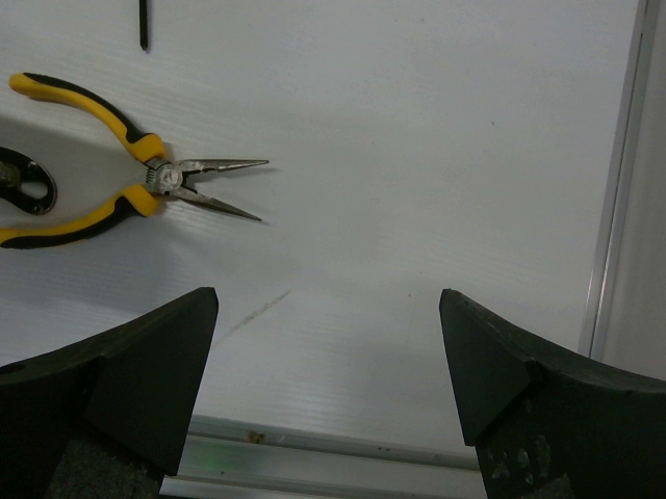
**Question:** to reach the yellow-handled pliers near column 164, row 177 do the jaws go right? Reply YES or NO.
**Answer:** NO.

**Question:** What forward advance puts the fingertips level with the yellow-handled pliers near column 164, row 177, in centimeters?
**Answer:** Approx. 10.1 cm.

